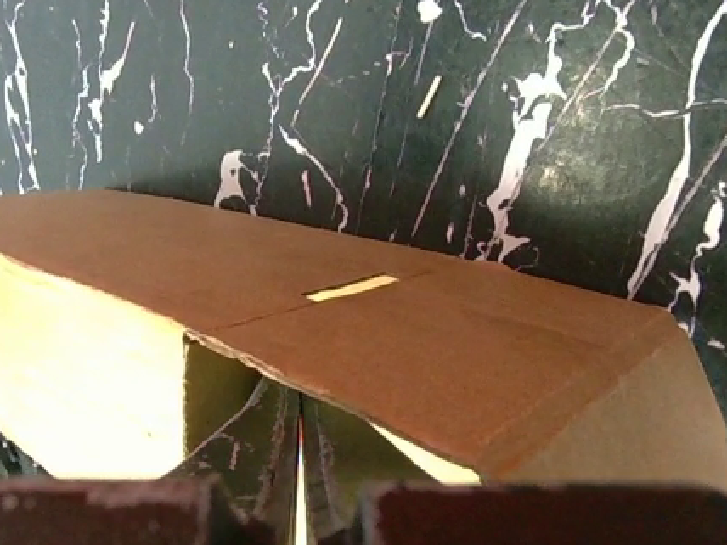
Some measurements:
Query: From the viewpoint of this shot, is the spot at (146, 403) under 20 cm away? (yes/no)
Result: Yes
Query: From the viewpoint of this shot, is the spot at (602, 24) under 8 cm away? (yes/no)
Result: No
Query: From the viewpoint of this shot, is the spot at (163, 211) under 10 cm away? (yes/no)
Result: No
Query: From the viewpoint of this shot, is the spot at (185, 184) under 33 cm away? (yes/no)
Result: Yes
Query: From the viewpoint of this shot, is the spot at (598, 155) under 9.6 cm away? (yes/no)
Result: No
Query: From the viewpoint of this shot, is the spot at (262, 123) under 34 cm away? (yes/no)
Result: Yes
